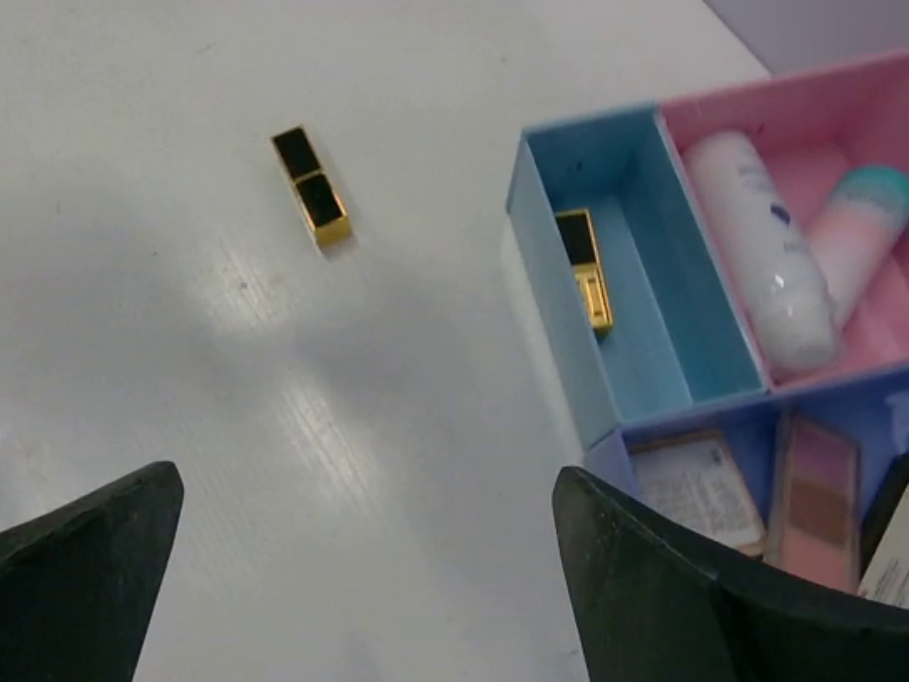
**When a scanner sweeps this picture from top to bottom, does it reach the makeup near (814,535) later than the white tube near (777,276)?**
yes

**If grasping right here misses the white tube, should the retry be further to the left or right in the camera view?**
right

